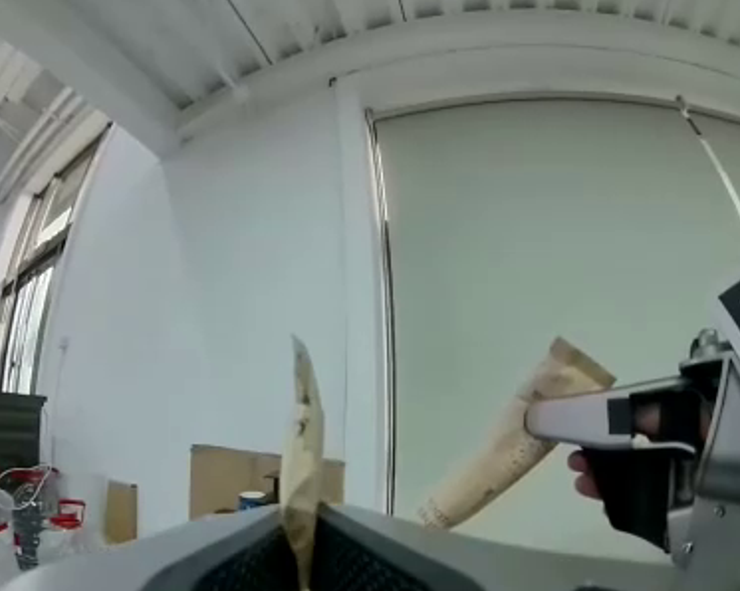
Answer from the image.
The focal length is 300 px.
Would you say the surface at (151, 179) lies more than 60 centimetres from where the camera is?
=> yes
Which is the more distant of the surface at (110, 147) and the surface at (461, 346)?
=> surface at (110, 147)
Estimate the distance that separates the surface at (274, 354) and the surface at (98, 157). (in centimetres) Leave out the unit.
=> 321.4
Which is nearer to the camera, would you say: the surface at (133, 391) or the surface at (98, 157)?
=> surface at (133, 391)
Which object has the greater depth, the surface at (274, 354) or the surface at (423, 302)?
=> surface at (423, 302)
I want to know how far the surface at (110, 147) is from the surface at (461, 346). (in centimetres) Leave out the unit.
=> 348.3
